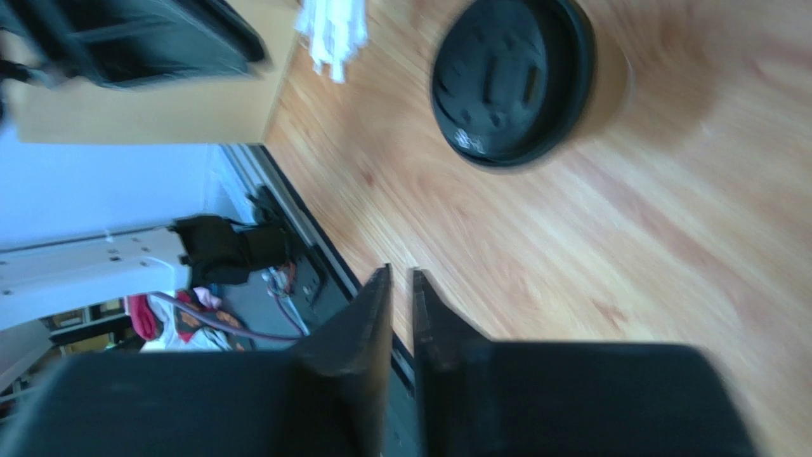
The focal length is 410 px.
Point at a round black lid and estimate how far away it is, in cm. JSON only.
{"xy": [514, 64], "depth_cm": 18.0}
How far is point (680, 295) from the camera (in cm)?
23.8
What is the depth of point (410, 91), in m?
0.372
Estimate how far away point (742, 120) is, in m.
0.204
